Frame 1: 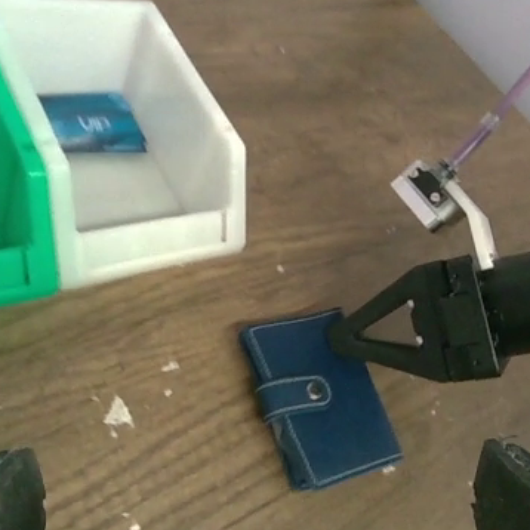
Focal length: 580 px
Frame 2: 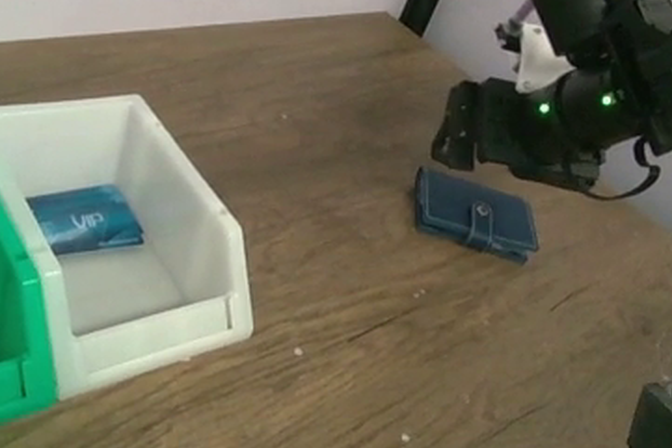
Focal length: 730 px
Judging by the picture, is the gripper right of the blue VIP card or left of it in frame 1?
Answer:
Right
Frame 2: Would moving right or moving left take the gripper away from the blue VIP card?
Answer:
Right
